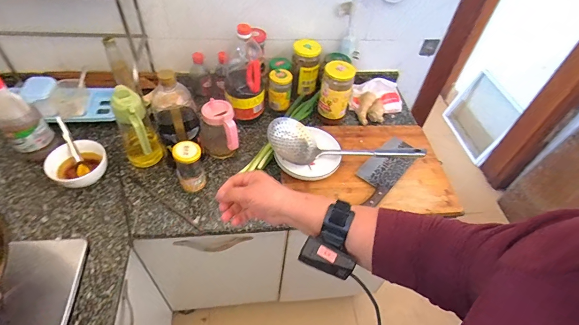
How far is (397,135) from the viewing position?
3.197 ft

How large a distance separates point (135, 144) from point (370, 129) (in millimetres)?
642

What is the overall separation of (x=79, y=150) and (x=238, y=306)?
86.2 centimetres

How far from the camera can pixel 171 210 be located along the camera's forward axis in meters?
0.744

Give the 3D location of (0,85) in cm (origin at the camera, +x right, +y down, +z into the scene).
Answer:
(-59.8, -16.0, 66.8)

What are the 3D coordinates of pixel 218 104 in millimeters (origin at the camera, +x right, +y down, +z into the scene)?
(-170, -139, 772)

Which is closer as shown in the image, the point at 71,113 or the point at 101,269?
the point at 101,269

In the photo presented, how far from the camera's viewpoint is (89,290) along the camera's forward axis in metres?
0.620

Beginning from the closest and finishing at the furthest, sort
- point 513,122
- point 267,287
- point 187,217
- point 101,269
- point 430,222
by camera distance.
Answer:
point 430,222
point 101,269
point 187,217
point 267,287
point 513,122

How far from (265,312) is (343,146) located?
80.0cm

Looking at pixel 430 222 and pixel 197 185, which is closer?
pixel 430 222

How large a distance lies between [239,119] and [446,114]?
6.833 ft

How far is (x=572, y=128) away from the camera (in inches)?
62.21

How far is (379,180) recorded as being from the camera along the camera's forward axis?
82.6cm

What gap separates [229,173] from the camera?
83.1cm

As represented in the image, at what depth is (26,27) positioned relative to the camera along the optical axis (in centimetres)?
79.5

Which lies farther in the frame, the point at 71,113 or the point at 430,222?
the point at 71,113

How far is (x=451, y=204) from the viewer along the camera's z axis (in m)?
0.799

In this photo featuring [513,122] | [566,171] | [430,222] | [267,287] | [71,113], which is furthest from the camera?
[513,122]

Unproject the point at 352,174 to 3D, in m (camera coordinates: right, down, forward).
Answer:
(0.163, 0.032, 0.832)

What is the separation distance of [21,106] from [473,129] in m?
2.265

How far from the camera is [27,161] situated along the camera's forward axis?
785mm

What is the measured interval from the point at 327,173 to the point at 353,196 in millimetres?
91
